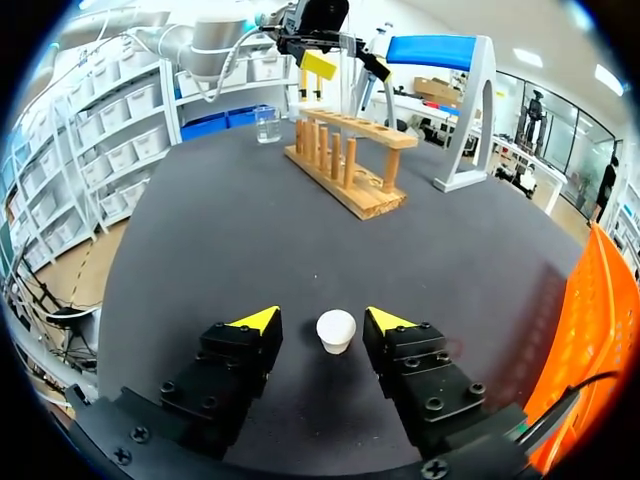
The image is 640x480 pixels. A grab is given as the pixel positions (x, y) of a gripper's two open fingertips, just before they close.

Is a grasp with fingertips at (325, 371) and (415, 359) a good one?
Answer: No

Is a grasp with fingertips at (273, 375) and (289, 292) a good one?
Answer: No

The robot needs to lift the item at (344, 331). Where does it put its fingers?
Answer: [[300, 334], [369, 341]]

